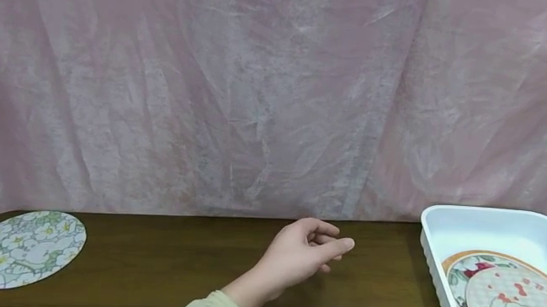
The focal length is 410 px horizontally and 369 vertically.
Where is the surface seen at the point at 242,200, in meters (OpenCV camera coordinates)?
(-0.055, 0.093, 0.726)

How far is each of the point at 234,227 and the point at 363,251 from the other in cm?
23.9

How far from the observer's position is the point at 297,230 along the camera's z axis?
53.9 cm

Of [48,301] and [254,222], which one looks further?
[254,222]

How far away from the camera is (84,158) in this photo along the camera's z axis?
26.72 inches

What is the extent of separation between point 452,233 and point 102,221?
636 millimetres

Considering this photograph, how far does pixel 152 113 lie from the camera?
0.629m

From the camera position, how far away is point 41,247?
0.693 metres

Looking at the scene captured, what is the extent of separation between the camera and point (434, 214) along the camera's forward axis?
699 mm

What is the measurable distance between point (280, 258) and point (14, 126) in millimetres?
468

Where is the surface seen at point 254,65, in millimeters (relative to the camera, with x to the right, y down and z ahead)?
(-25, -127, 531)

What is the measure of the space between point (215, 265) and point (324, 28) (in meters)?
0.439

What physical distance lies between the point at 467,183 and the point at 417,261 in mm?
176

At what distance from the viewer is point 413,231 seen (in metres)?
0.768

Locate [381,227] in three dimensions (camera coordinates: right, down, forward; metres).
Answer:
(0.207, 0.158, 0.774)

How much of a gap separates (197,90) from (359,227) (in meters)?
0.424

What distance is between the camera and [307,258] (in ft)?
1.661

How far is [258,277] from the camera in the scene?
48.3cm

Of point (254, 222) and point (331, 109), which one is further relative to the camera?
point (254, 222)

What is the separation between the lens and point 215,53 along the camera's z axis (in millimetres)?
528
